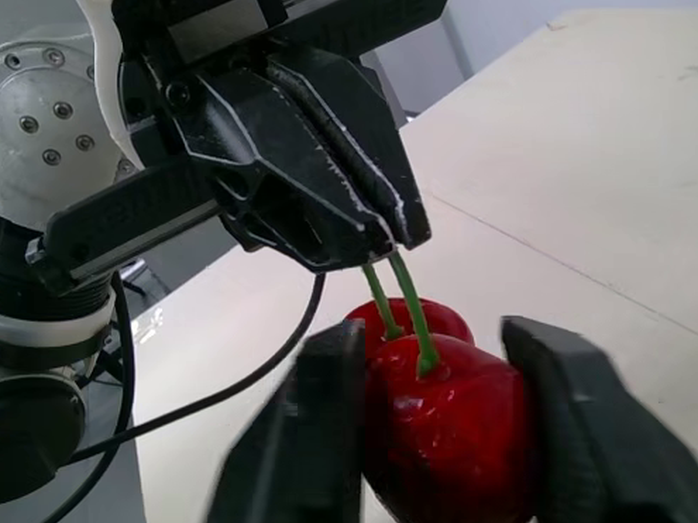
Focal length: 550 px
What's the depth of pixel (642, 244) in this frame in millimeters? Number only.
396
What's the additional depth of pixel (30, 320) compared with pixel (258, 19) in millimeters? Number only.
116
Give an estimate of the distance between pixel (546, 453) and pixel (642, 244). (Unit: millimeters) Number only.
381
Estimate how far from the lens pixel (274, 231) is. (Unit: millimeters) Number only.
110
